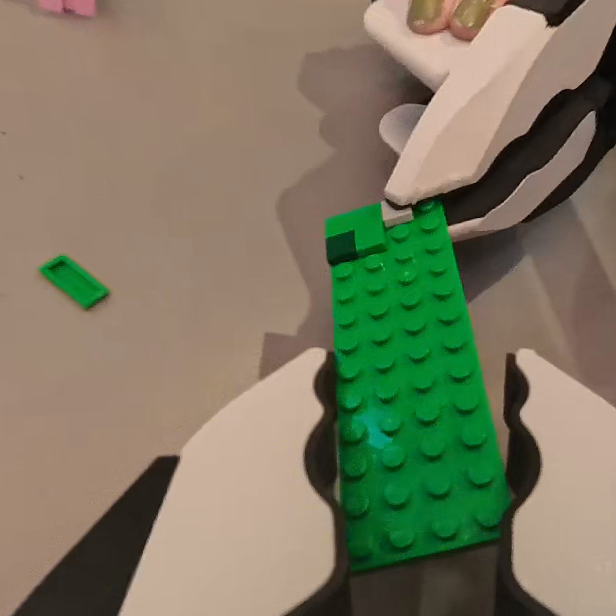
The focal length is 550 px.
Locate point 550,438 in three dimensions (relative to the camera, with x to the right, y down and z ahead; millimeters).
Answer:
(42, 23, 88)

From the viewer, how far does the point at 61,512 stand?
14.3 cm

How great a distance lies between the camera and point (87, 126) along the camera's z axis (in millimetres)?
207

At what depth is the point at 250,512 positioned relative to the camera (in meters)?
0.08

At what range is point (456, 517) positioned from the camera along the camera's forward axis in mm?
90

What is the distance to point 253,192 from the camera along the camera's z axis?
0.696 ft

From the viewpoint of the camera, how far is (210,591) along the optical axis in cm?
7.0

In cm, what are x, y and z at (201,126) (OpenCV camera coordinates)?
(-3.4, -6.1, 22.1)

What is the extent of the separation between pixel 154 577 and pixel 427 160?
11.2 centimetres

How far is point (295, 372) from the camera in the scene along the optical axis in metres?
0.12

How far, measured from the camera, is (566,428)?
9.0 cm

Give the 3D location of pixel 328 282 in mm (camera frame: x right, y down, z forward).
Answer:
(9, -7, 201)

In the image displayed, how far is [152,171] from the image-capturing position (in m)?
0.20
